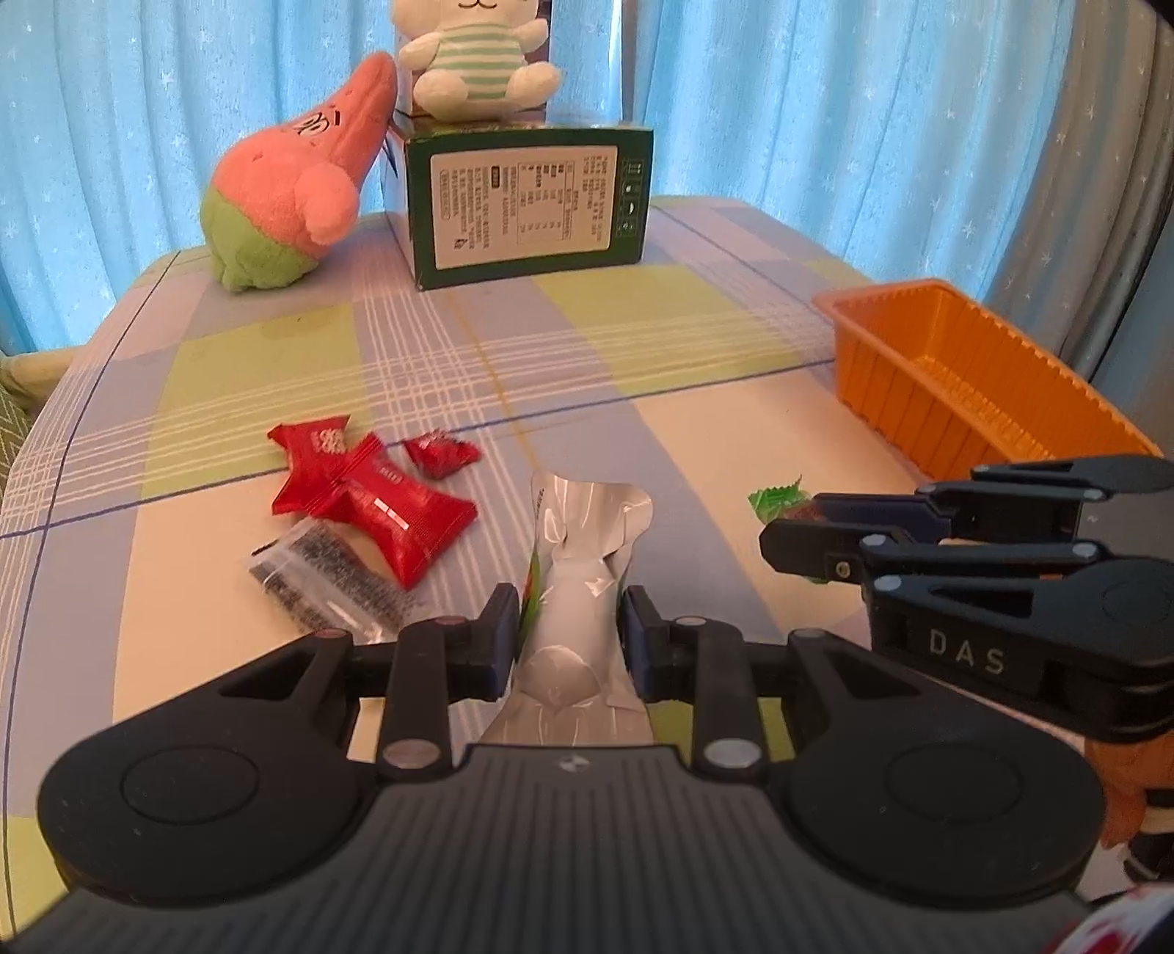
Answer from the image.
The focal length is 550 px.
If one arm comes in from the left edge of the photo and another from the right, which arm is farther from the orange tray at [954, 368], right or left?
left

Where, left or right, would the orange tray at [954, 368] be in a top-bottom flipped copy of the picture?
right

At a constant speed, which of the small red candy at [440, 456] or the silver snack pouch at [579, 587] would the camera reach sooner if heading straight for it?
the silver snack pouch

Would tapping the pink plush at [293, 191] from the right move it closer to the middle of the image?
no

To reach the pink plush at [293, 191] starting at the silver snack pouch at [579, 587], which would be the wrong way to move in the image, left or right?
right

